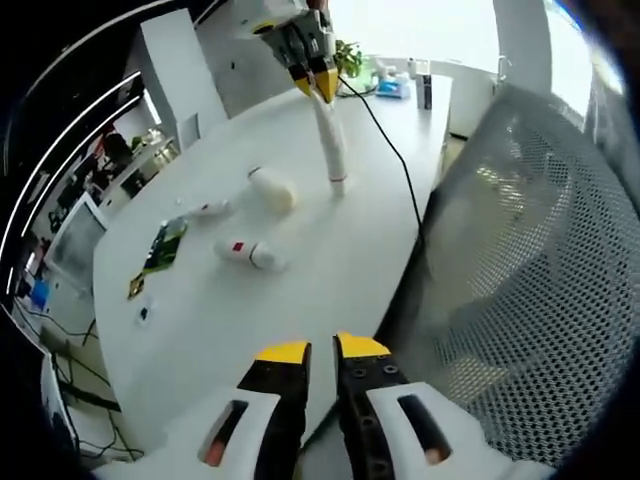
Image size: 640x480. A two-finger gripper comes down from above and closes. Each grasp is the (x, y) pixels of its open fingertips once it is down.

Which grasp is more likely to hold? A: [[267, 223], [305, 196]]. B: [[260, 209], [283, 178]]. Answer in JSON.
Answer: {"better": "B", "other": "slips"}

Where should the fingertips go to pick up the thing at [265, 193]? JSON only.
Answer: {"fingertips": [[254, 202], [286, 181]]}

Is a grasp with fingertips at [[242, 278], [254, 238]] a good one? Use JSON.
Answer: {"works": true}

